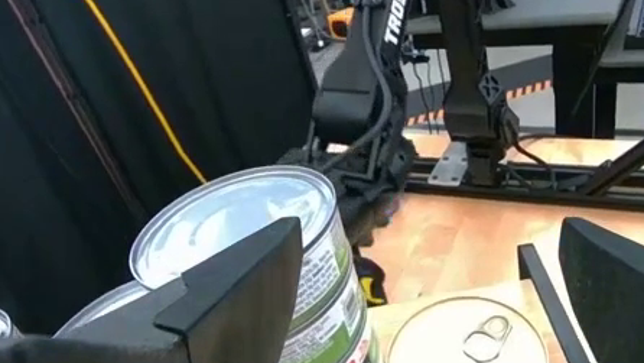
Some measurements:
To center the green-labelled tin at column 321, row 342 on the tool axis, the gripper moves 3.6 centimeters left and 7.7 centimeters down.
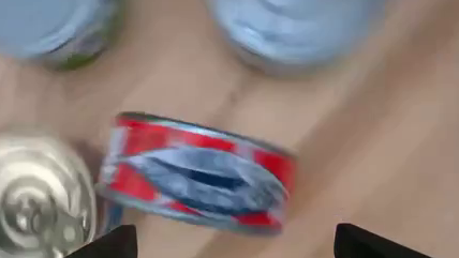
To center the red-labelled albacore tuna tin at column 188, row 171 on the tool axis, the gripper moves 1.4 centimeters left and 1.6 centimeters up.
